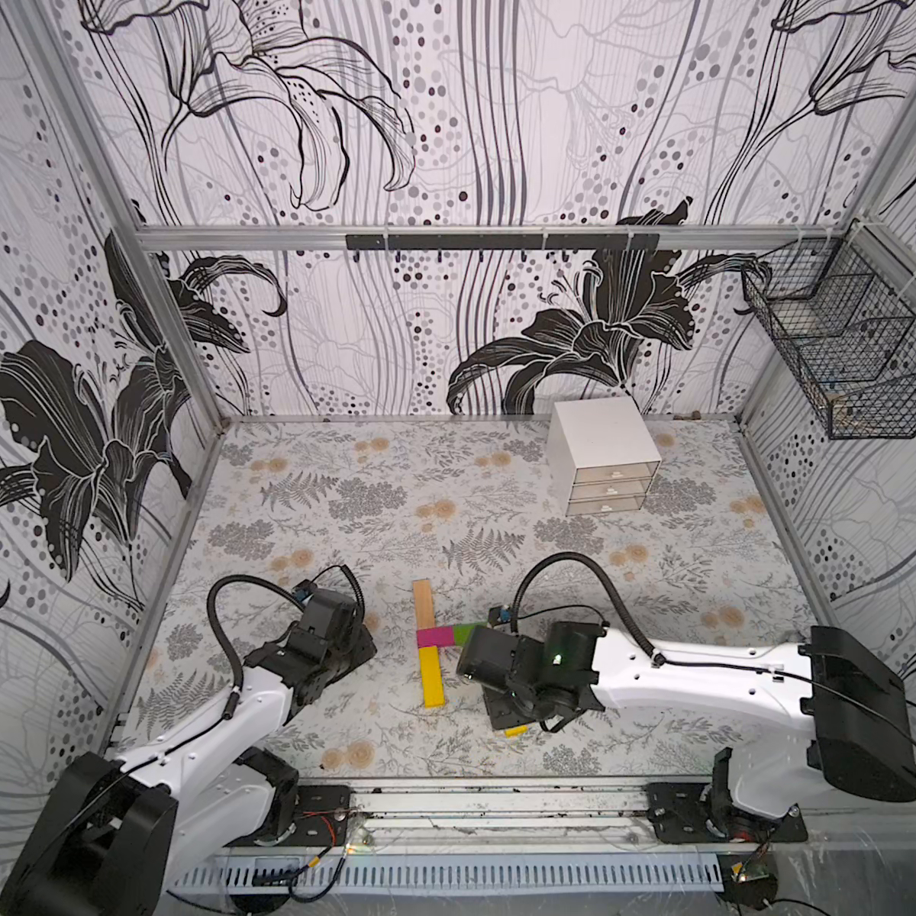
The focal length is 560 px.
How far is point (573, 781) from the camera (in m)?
0.778
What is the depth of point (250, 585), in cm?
76.7
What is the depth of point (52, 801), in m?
0.425
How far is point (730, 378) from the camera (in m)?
1.202
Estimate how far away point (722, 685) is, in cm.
46.6
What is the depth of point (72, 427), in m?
0.807
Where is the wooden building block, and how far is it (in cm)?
(424, 595), 95.6 cm
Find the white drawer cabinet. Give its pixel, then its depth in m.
(604, 455), 0.981 m
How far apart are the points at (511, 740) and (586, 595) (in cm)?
27.7
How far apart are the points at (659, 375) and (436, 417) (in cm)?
49.4
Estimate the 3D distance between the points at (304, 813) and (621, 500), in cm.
72.8
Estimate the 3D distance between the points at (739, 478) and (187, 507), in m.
1.130
